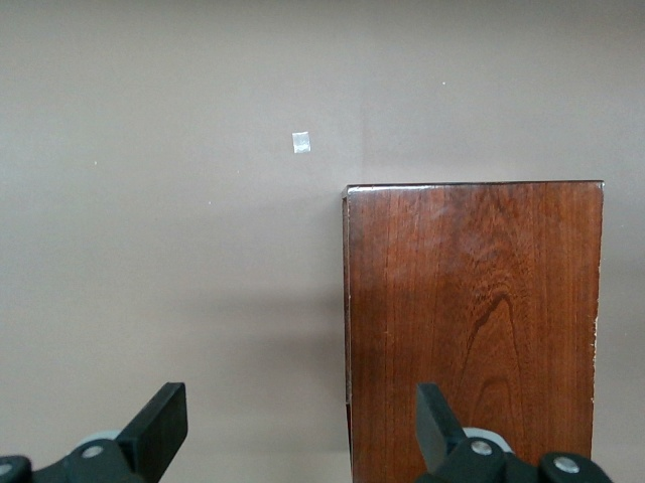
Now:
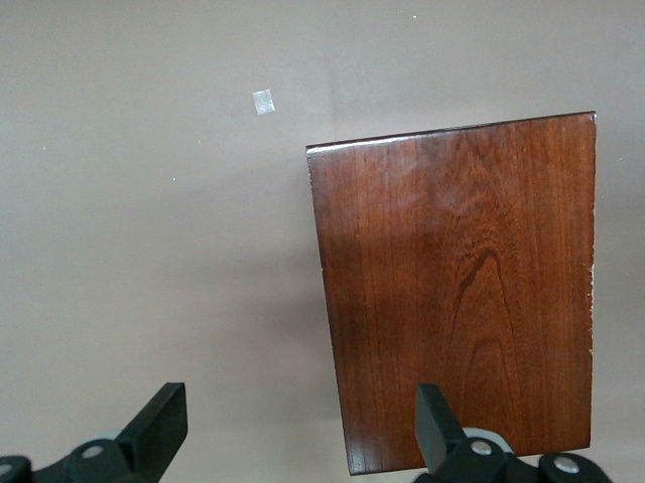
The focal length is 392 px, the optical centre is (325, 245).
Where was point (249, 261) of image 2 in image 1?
[269, 286]
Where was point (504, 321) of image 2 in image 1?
[512, 362]
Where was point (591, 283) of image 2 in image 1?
[594, 334]
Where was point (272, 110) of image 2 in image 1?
[308, 150]
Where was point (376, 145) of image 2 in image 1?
[410, 190]
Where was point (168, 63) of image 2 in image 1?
[220, 100]
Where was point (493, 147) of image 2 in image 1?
[512, 202]
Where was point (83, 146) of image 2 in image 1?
[131, 164]
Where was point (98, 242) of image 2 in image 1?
[129, 253]
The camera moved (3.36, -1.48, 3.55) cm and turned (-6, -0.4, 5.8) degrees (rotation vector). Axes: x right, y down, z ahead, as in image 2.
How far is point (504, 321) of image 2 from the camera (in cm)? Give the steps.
Same point in image 1: (512, 362)
Lens distortion: small
Corrected for the turn = (512, 362) rotated by (6, 0.4, -5.8) degrees = (520, 300)
Parallax in y = 300 - 321 = -21 px
Pixels from centre = 300 - 245 = 55 px
Depth = (focal length * move down - pixels from centre * move ahead) / parallax = (392 * (-1.48) - 55 * 3.55) / (-21) = (-580.16 - 195.25) / (-21) = -775.41 / (-21) = 36.9 cm
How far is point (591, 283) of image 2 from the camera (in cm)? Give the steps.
Same point in image 1: (594, 334)
Lens distortion: small
Corrected for the turn = (594, 334) rotated by (6, 0.4, -5.8) degrees = (600, 265)
Parallax in y = 265 - 283 = -18 px
Pixels from centre = 265 - 245 = 20 px
Depth = (focal length * move down - pixels from centre * move ahead) / parallax = (392 * (-1.48) - 20 * 3.55) / (-18) = (-580.16 - 71) / (-18) = -651.16 / (-18) = 36.2 cm
